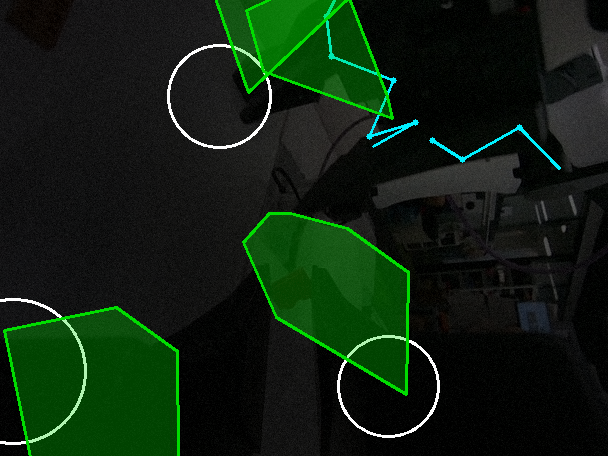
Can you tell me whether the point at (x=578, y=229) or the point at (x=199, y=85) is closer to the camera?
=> The point at (x=199, y=85).
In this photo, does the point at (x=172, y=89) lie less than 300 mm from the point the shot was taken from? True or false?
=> False.
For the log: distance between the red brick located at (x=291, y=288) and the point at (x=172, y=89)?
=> 366 mm.
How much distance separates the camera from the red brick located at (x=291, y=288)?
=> 149 mm.
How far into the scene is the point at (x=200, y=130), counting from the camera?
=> 466 mm.
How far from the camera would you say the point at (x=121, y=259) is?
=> 336 mm.
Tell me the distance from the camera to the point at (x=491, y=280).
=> 4692 mm.
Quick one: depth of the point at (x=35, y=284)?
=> 267 mm.
